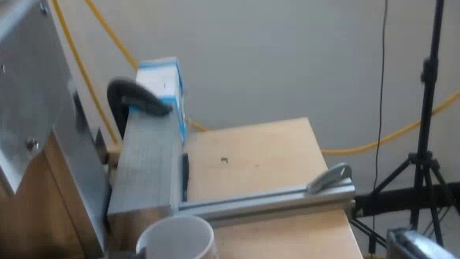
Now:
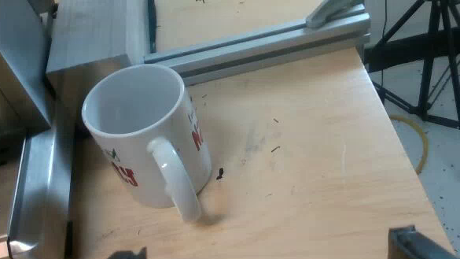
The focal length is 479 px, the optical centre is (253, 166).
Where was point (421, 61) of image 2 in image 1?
[409, 211]
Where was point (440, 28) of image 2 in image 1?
[424, 186]
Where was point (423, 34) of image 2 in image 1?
[410, 188]
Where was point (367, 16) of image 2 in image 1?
[353, 187]
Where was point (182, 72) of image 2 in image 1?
[207, 218]
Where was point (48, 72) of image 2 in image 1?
[108, 213]
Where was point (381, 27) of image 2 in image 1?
[373, 181]
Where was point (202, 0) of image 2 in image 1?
[226, 160]
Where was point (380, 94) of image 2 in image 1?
[370, 239]
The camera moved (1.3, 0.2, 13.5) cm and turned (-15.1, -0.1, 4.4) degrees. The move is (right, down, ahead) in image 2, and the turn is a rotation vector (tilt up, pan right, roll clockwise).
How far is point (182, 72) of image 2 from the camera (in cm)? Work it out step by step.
Match in image 1: (207, 218)
Lens distortion: small
Corrected for the turn = (207, 218) rotated by (15.1, 0.1, -4.4) degrees = (207, 94)
Disparity in x = 207 - 182 = 25 px
Pixels from centre = 207 - 253 = -46 px
Depth = (focal length × move right - pixels from centre × move ahead) / disparity = (479 × 1.3 - (-46) × 13.5) / 25 = (622.7 - (-621)) / 25 = 1243.7 / 25 = 49.7 cm
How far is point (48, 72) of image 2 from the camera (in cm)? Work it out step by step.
Match in image 1: (108, 213)
Lens distortion: small
Corrected for the turn = (108, 213) rotated by (15.1, 0.1, -4.4) degrees = (107, 97)
Disparity in x = 107 - 48 = 59 px
Pixels from centre = 107 - 253 = -146 px
Depth = (focal length × move right - pixels from centre × move ahead) / disparity = (479 × 1.3 - (-146) × 13.5) / 59 = (622.7 - (-1971)) / 59 = 2593.7 / 59 = 44.0 cm
